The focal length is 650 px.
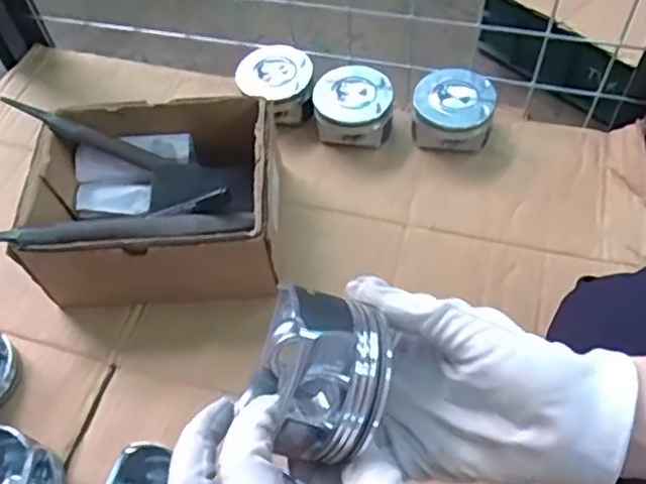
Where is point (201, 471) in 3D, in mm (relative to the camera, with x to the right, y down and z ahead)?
(-51, 96, 271)

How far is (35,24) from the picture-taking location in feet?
2.31

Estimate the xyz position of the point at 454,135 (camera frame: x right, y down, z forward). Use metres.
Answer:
(0.124, -0.100, 0.611)

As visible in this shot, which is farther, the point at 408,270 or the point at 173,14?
the point at 173,14

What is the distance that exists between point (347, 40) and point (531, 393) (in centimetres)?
82.1

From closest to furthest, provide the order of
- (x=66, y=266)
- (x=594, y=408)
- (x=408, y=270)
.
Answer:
1. (x=594, y=408)
2. (x=66, y=266)
3. (x=408, y=270)

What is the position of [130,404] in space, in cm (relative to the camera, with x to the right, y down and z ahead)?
(-15.0, 12.8, 50.7)

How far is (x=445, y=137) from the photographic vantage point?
0.61 metres

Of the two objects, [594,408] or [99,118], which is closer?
[594,408]

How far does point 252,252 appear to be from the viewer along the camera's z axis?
488 millimetres

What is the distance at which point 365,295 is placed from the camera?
310 mm

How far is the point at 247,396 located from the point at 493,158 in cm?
39.5

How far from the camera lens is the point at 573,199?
1.924ft

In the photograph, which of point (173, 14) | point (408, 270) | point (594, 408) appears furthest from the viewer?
point (173, 14)

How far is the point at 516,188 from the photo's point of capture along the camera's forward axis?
59.5 centimetres

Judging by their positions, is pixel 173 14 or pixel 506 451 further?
pixel 173 14

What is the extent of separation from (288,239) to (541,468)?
336 mm

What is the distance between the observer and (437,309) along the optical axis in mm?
302

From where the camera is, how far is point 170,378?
20.51 inches

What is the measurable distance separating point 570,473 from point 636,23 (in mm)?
649

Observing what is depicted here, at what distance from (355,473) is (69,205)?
0.39 metres

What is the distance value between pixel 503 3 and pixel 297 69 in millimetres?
380

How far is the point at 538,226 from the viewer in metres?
0.57
